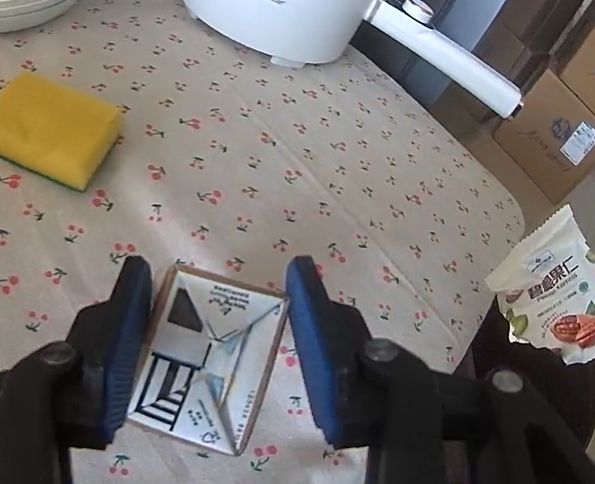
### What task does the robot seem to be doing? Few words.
Picking up or placing a small box

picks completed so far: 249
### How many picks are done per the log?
249 picks have been completed so far.

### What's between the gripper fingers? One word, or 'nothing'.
Box

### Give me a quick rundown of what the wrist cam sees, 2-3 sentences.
The camera looks down at a table covered in a pale cloth with a small red cherry print, with a small printed box between two dark gripper fingers. A yellow sponge is on the left, and a white appliance or pot with a long handle is at the top. A snack packet is at the right edge, with cardboard boxes behind it.

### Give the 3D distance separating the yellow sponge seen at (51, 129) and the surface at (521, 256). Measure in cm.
31.2 cm.

